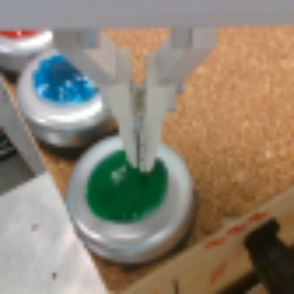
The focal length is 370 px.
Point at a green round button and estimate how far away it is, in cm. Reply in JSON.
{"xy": [131, 190], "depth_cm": 18.2}
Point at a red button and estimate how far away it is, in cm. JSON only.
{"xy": [22, 40], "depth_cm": 25.4}
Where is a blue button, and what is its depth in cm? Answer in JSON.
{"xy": [61, 85], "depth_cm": 22.0}
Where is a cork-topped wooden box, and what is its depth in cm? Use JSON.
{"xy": [229, 106], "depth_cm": 25.5}
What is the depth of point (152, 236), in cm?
18.2
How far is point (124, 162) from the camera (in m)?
0.187
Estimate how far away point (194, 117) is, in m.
0.254
